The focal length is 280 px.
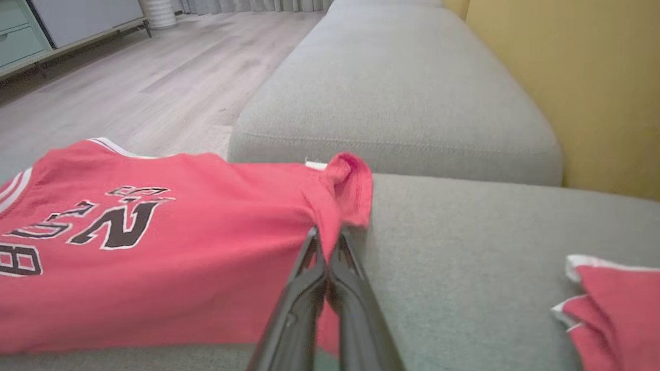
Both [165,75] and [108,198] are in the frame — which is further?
[165,75]

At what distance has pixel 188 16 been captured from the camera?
3117 millimetres

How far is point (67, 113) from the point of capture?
1357mm

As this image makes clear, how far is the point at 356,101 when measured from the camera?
0.492m

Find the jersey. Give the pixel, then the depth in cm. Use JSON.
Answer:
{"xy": [146, 250], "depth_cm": 17.3}

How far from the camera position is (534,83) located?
1.946 feet

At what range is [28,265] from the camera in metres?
0.171

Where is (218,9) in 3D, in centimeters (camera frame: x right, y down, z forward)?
(-121.4, -192.2, 320.0)

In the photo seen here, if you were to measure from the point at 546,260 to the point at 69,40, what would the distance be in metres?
2.594

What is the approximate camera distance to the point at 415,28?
0.846 meters

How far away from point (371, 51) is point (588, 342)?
0.652m

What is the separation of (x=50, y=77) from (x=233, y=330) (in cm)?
253.1

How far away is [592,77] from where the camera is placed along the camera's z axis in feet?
1.429

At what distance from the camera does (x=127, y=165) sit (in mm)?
308

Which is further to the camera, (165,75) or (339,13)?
(165,75)

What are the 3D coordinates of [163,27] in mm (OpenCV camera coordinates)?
(-1558, -1480, 2699)

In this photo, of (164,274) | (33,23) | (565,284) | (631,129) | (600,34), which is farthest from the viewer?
(33,23)

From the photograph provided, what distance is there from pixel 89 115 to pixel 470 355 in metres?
1.751
